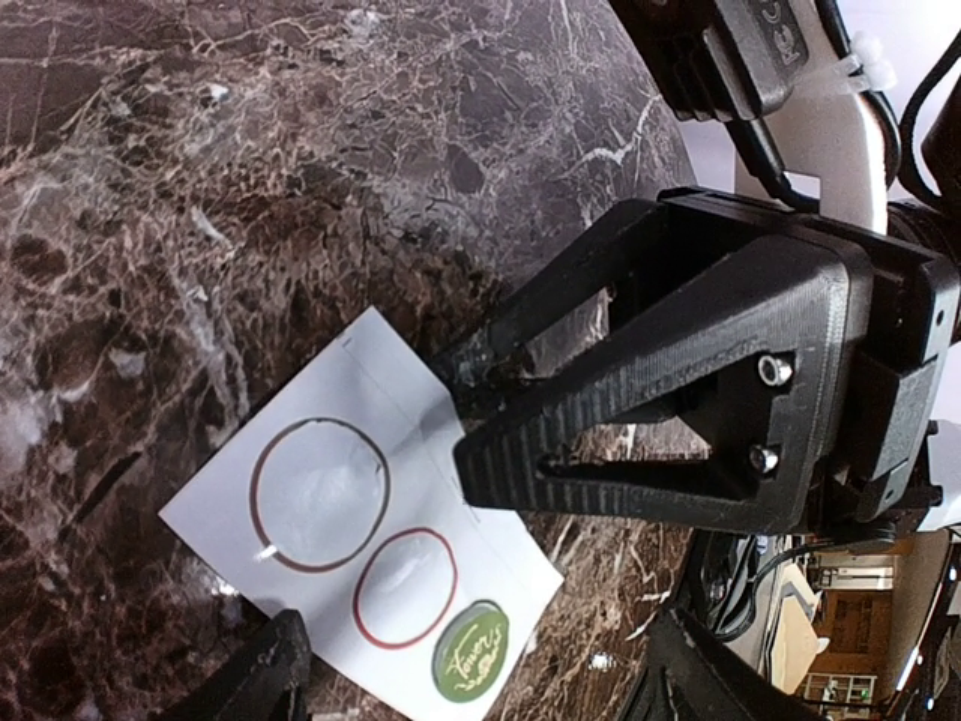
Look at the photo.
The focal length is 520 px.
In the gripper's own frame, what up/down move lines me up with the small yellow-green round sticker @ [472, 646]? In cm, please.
The gripper should go 4cm down.
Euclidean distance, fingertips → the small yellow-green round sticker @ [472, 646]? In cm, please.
I'd put it at 5cm.
